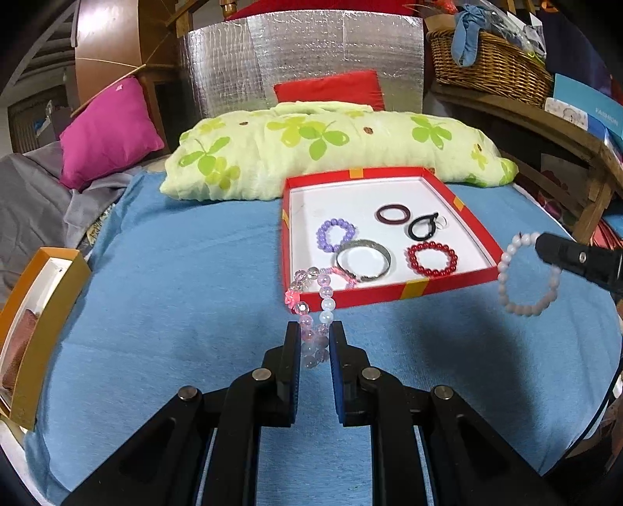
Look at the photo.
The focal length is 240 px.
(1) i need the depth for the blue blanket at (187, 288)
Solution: 27.2 centimetres.
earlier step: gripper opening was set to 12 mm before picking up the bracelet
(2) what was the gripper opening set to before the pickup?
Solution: 12 mm
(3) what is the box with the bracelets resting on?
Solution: a blue cloth
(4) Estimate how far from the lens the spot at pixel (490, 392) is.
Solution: 14.6 centimetres.
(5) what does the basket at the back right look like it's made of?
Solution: woven wicker
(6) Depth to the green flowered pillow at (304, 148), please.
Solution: 38.4 centimetres.
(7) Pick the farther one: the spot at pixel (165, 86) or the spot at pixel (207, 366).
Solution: The spot at pixel (165, 86).
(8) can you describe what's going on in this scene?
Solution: a pair of black gripper jaws is holding a pink beaded bracelet near a shallow white box with a red border that has several bracelets and bands in it. another black gripper on the right is holding a pale beaded bracelet. around them are pillows, a wicker basket and some household clutter.
